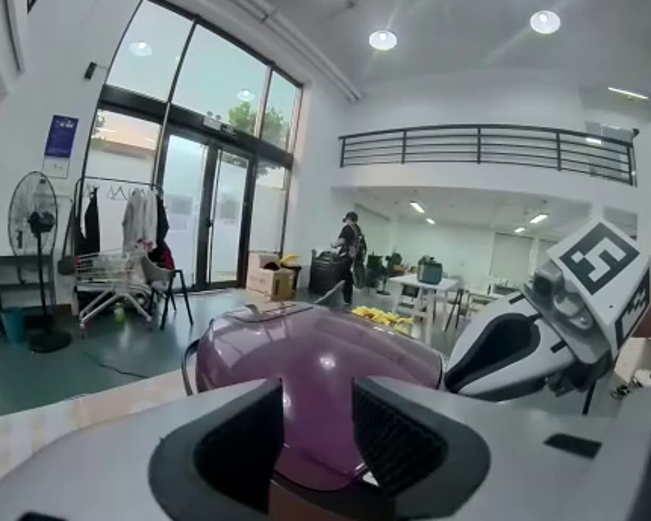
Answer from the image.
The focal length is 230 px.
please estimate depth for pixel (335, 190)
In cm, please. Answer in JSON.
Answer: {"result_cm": 539.8}
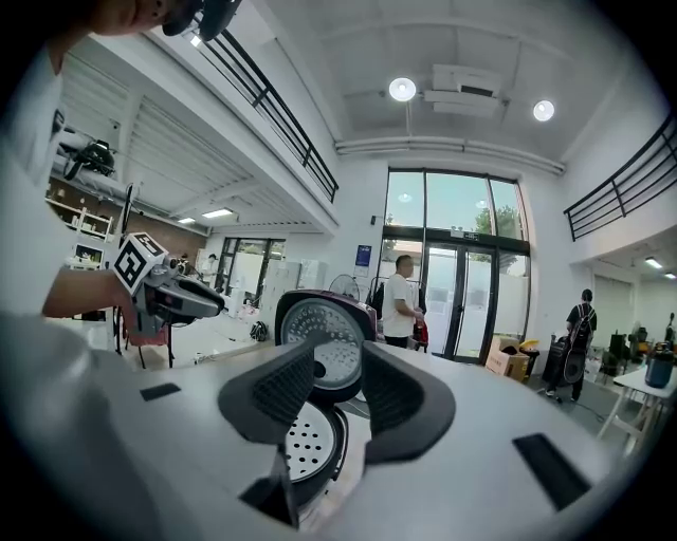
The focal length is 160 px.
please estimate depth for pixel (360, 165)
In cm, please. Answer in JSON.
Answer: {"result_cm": 383.5}
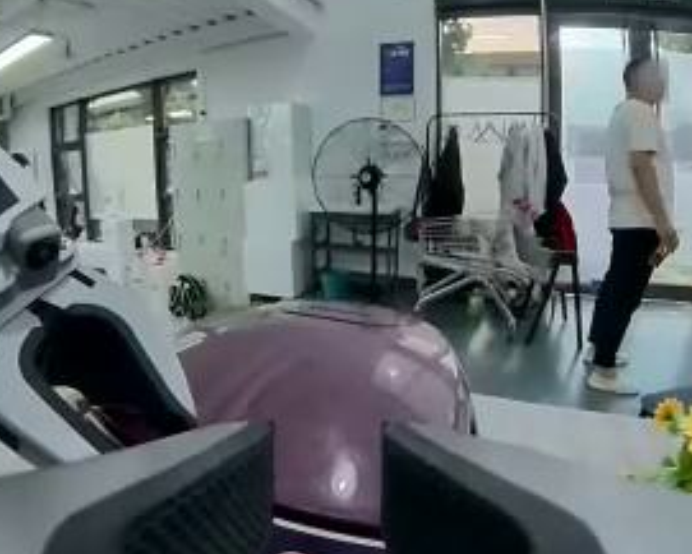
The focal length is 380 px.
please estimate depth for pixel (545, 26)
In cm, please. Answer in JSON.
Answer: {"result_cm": 259.7}
